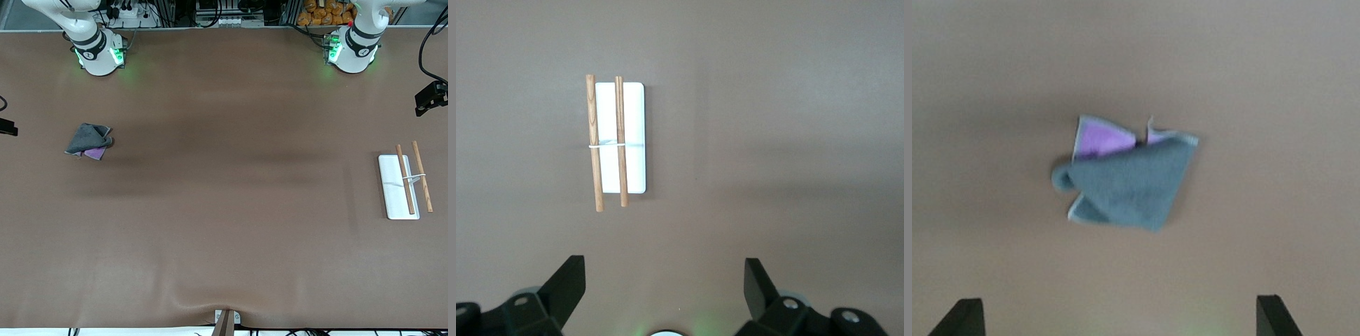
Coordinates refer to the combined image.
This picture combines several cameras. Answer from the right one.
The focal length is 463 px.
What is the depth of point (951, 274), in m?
0.629
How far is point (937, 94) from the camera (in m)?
0.529
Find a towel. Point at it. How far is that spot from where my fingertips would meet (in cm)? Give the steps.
Where the fingertips would meet: pixel (1122, 301), depth ≈ 16.4 cm
Towel: pixel (1128, 177), depth ≈ 53.5 cm
Forward = object depth - fingertip depth = 53.5 - 16.4 = 37.1 cm
Right of the fingertips ≈ -1.8 cm
Down from the fingertips ≈ -1.0 cm
Total distance = √(forward² + right² + down²) = √(37.1² + (-1.8)² + (-1.0)²) = 37.2 cm
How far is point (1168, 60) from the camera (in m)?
0.513
